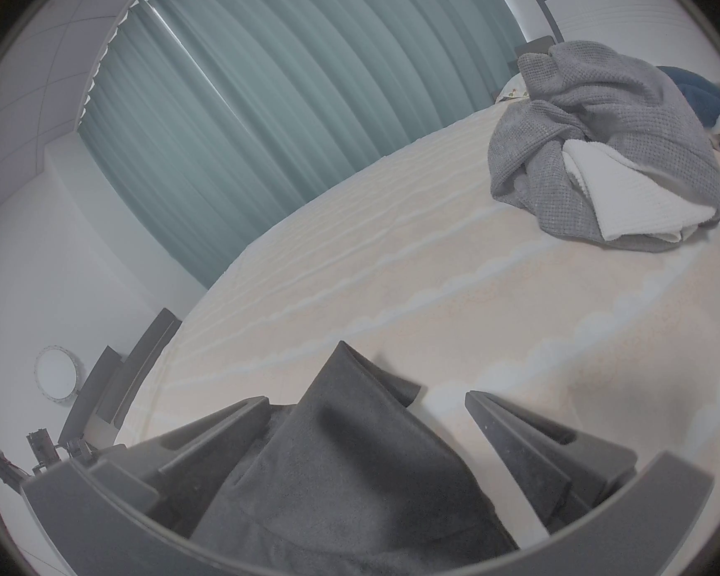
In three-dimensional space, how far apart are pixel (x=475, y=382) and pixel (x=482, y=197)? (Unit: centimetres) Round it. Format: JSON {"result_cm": 21}
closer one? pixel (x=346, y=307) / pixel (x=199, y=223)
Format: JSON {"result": "pixel (x=346, y=307)"}
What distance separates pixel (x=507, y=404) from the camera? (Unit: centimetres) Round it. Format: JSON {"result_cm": 8}
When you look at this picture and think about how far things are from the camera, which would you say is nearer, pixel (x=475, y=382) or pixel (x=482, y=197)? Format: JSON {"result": "pixel (x=475, y=382)"}
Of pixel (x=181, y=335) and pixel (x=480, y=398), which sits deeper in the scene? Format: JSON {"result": "pixel (x=181, y=335)"}
